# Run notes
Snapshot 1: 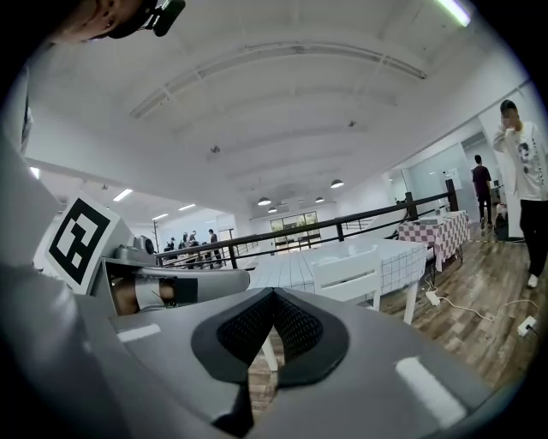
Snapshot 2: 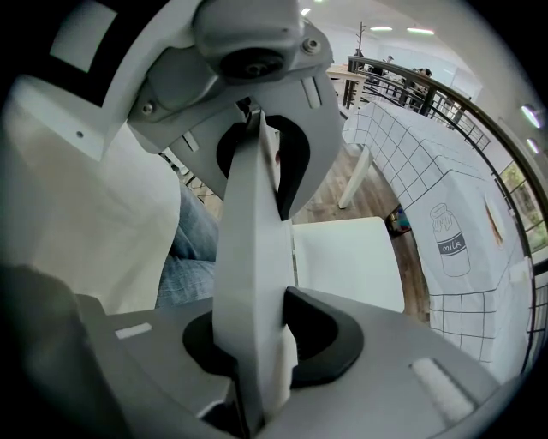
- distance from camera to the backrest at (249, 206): 0.07 m.
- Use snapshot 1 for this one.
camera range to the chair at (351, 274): 0.57 m.
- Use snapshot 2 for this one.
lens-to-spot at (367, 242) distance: 0.45 m.
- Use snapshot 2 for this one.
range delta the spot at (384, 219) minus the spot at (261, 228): 0.80 m.
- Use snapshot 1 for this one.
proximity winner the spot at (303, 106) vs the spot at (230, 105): The spot at (230, 105).
